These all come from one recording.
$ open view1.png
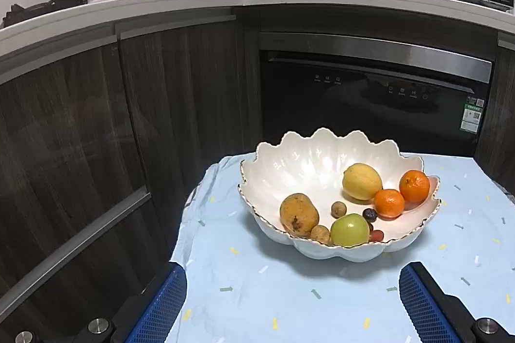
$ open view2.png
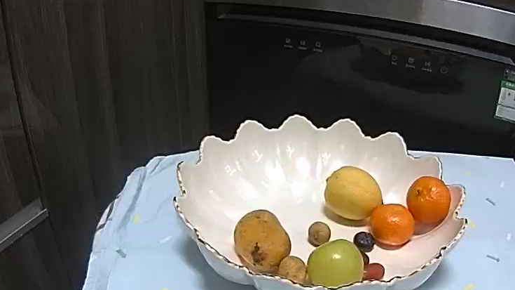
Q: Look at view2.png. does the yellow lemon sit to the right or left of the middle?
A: Right.
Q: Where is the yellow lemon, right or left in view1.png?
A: Right.
